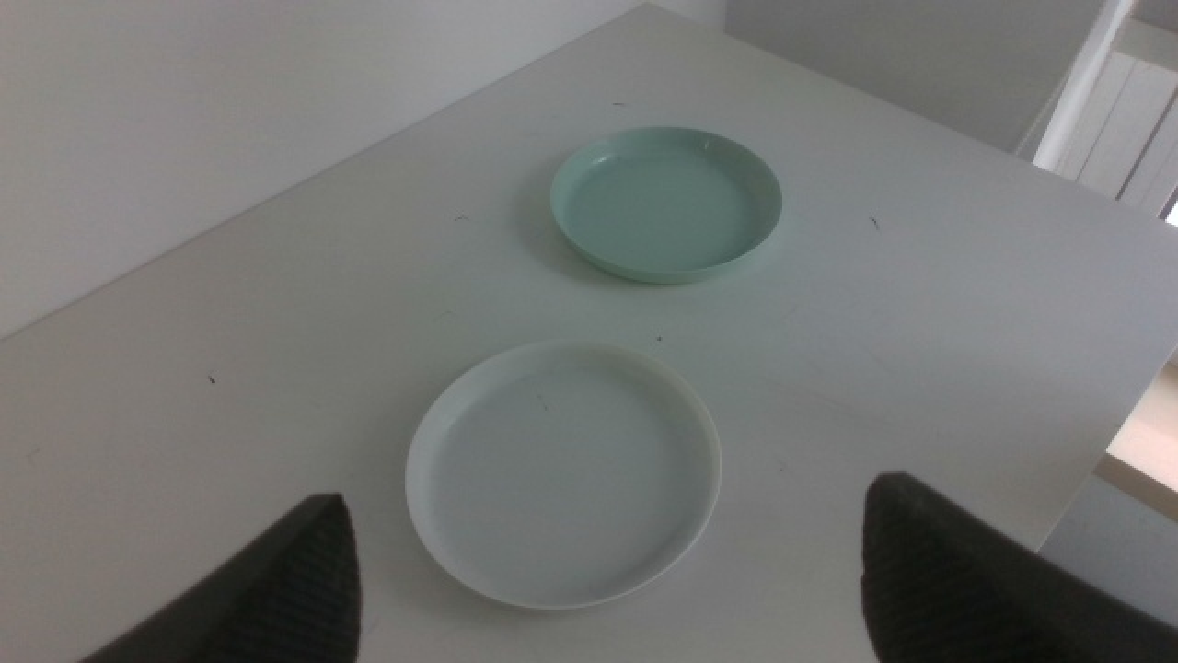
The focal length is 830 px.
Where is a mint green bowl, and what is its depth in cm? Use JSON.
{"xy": [665, 190], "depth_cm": 72.5}
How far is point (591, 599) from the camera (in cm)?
45.1
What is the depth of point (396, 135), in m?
0.783
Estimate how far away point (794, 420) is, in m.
0.547
